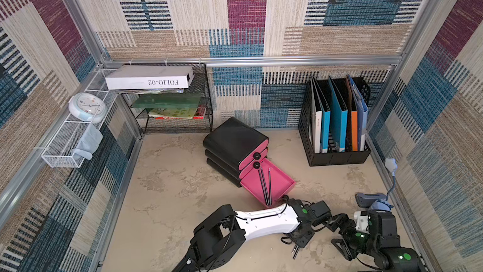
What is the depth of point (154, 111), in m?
1.020
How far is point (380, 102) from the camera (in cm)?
111.4
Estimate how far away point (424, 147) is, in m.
0.880
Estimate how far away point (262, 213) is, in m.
0.587
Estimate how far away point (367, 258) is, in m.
0.837
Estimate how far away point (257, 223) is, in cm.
54.8
